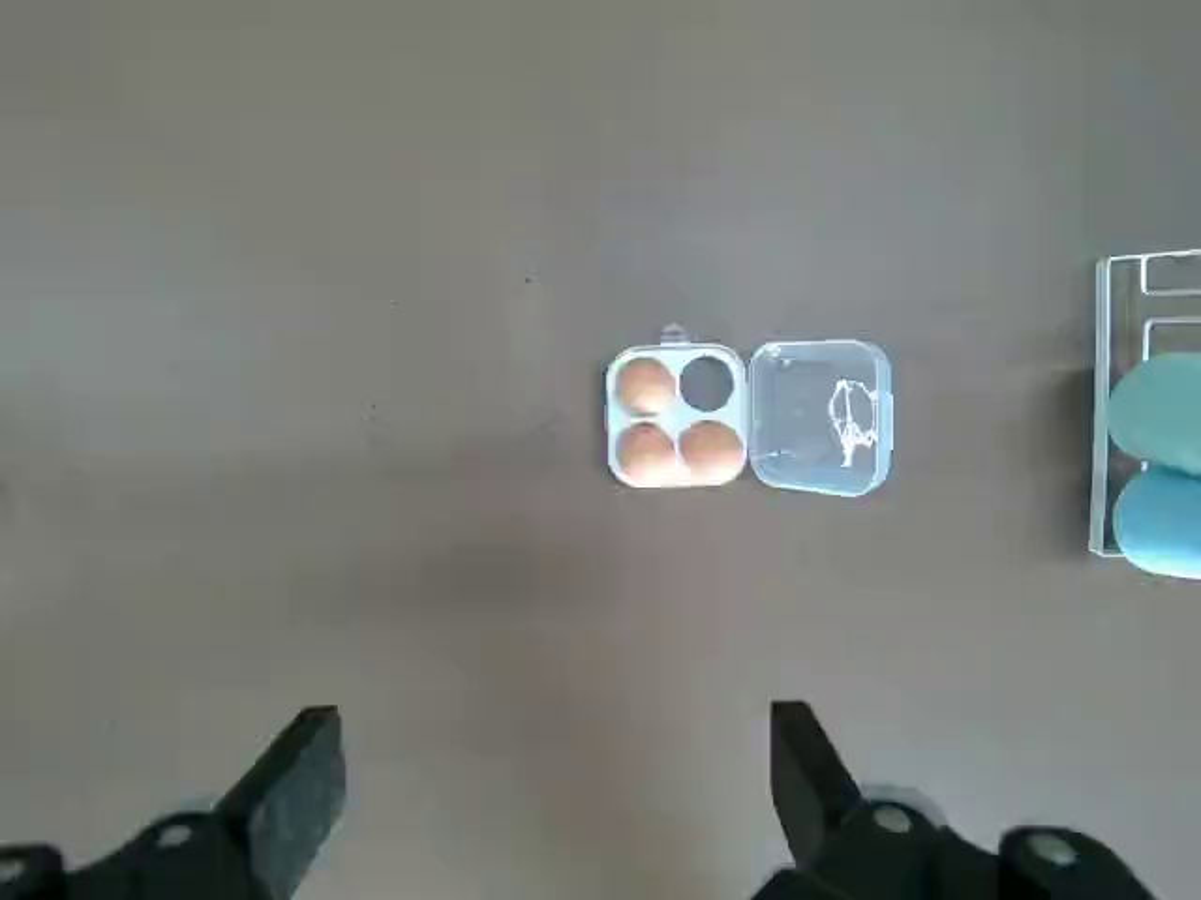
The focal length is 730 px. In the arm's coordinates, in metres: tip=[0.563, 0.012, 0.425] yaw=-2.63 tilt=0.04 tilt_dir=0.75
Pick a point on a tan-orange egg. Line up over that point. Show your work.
Tan-orange egg: at (648, 460)
Spot straight below the gripper: (611, 462)
Gap right in the image ≈ 0.027 m
Gap up in the image ≈ 0.005 m
Image right, in the arm's axes = (cos(yaw), sin(yaw)) = (cos(-2.63), sin(-2.63)) = (-0.872, -0.490)
Image up, in the arm's axes = (-sin(yaw), cos(yaw)) = (0.490, -0.872)
Move = gap right × image right + gap up × image up = 0.027 × (-0.872, -0.490) + 0.005 × (0.490, -0.872) = (-0.021, -0.018) m
Target = tip + move = (0.563, 0.012) + (-0.021, -0.018) = (0.542, -0.006) m
Length of the move = √((-0.021)² + (-0.018)²) = 0.028 m
Lined up before the move (within 0.02 m)? 0.028 ≥ 0.02, so no
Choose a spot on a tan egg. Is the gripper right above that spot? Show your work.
Tan egg: at (644, 379)
Spot straight below the gripper: (611, 462)
Gap right in the image ≈ 0.024 m
Gap up in the image ≈ 0.061 m
Image right, in the arm's axes = (cos(yaw), sin(yaw)) = (cos(-2.63), sin(-2.63)) = (-0.872, -0.490)
Image up, in the arm's axes = (-sin(yaw), cos(yaw)) = (0.490, -0.872)
Move = gap right × image right + gap up × image up = 0.024 × (-0.872, -0.490) + 0.061 × (0.490, -0.872) = (0.009, -0.065) m
Target = tip + move = (0.563, 0.012) + (0.009, -0.065) = (0.572, -0.053) m
Length of the move = √(0.009² + (-0.065)²) = 0.066 m
Lined up (within 0.02 m)? 0.066 ≥ 0.02, so no
